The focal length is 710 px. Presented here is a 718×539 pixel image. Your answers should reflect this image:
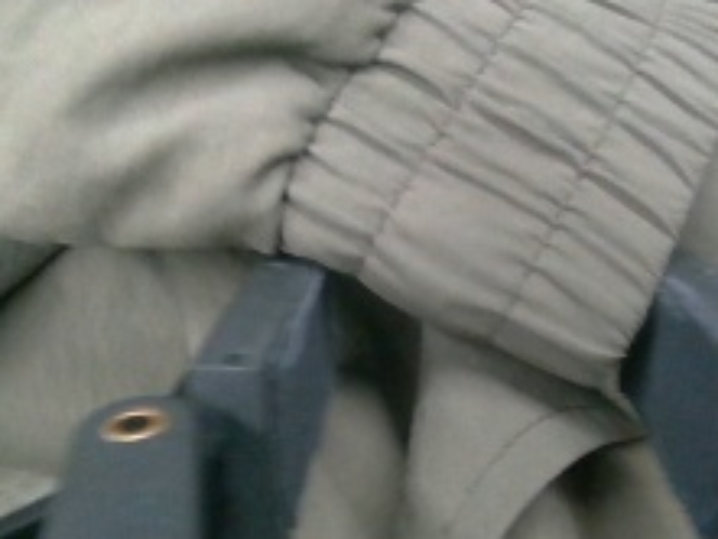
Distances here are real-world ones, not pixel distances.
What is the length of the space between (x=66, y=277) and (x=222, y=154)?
2.90 inches

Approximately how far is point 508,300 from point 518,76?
0.03 meters

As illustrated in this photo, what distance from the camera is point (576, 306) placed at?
0.301 feet

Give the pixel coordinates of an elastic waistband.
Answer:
(531, 202)

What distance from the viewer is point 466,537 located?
0.09m

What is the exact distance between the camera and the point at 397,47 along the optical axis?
3.83 inches

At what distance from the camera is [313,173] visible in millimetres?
99

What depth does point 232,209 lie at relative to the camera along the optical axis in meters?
0.10

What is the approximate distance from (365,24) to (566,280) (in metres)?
0.04

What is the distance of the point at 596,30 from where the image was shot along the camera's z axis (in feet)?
0.31

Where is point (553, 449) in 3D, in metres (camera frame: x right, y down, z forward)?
(0.027, 0.025, 0.096)

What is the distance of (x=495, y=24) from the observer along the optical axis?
0.311 feet

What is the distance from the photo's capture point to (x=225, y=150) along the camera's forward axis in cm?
9.8

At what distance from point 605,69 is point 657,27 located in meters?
0.01

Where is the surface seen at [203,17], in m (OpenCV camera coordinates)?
(-0.020, -0.033, 0.096)
